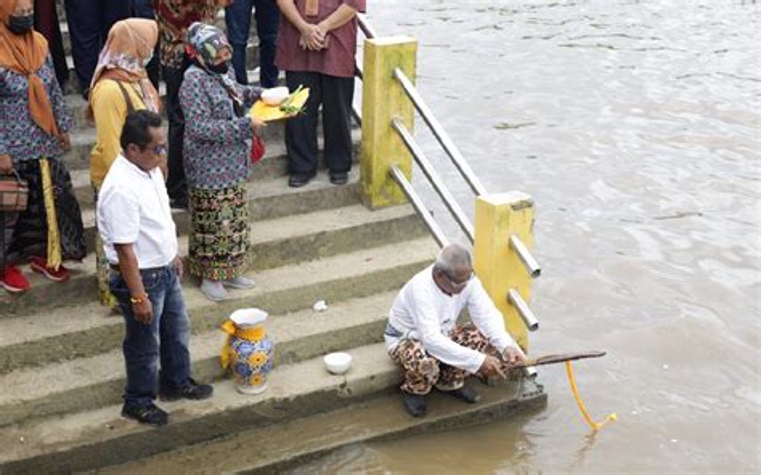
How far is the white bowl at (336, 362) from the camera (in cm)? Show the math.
Edges: (322, 361), (352, 361)
True size ≈ 17.3 cm
Size in the image = 352 − 322 = 30 px
Focal length ≈ 1080 px
Depth = focal length × true size / size in the image = 1080 × 17.3 / 30 = 622.8 cm
